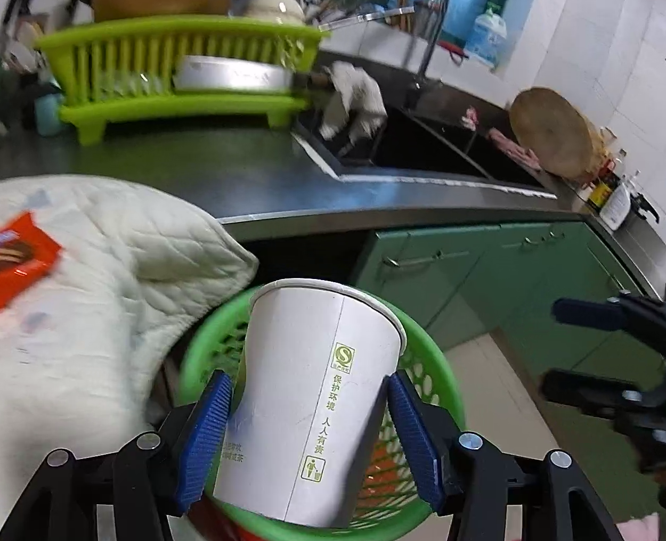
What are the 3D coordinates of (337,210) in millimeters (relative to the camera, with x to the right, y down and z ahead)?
(6, -69, 373)

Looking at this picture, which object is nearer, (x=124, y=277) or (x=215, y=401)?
(x=215, y=401)

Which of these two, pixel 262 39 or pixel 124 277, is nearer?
pixel 124 277

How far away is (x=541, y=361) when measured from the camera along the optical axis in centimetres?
116.2

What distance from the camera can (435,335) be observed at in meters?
0.930

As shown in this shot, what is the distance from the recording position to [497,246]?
2.213 ft

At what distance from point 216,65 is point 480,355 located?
4.504 feet

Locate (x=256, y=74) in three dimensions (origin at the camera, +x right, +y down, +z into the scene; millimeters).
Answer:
(-99, -269, 382)

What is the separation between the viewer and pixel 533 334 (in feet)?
3.916

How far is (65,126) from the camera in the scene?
0.362 metres

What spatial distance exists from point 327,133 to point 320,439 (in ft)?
1.460

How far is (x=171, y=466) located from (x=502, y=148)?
116.4cm

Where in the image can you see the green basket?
(433, 370)

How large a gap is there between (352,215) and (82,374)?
32.0 centimetres

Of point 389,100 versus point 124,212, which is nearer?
point 124,212

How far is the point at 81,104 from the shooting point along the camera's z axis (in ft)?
0.999

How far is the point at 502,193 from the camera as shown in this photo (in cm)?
61.1

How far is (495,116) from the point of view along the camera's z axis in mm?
1105
